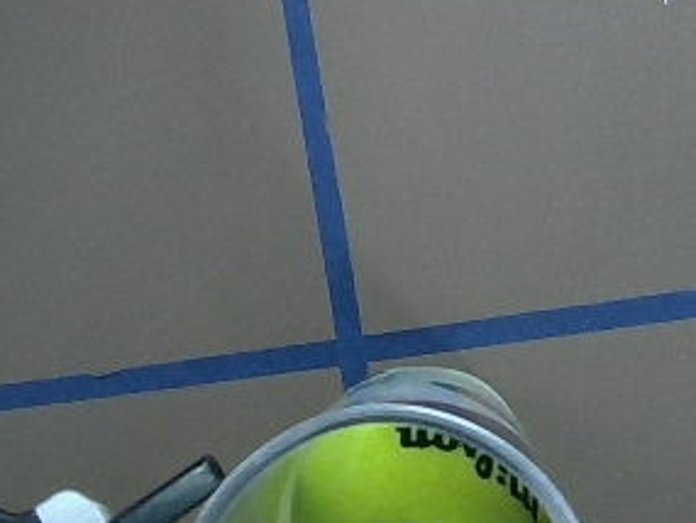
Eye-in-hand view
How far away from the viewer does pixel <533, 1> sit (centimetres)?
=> 41.7
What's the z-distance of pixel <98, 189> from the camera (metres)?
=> 0.432
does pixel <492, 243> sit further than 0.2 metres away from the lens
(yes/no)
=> yes
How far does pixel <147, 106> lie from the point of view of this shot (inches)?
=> 17.0
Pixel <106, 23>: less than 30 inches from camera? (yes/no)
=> yes
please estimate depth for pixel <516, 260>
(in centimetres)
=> 41.3
